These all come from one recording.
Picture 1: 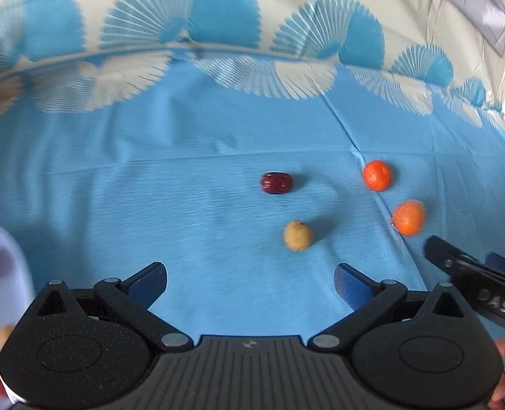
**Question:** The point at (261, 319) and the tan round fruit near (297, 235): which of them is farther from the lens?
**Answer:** tan round fruit near (297, 235)

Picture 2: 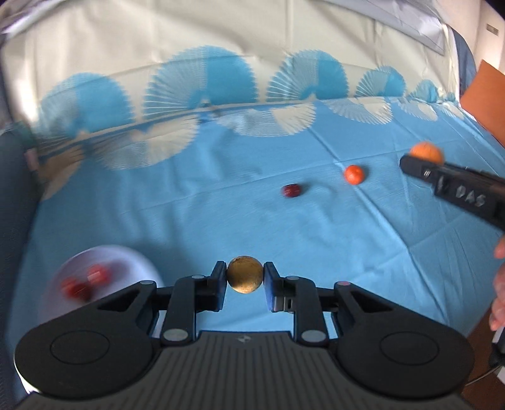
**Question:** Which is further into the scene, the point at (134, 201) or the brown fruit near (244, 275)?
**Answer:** point at (134, 201)

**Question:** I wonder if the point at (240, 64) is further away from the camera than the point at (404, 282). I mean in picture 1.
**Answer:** Yes.

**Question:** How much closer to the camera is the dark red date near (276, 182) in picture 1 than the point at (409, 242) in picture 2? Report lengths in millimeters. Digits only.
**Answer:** 65

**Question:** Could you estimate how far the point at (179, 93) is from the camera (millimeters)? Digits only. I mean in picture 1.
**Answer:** 324

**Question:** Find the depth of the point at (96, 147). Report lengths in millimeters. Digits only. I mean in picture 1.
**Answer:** 255

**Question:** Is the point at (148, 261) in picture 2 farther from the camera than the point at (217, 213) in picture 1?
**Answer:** Yes.

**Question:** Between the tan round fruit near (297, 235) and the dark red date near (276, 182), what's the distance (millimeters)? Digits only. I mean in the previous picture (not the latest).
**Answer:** 59

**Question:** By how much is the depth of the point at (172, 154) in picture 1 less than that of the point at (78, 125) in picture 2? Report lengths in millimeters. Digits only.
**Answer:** 155

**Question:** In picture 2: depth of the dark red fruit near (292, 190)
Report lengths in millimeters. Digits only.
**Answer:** 370

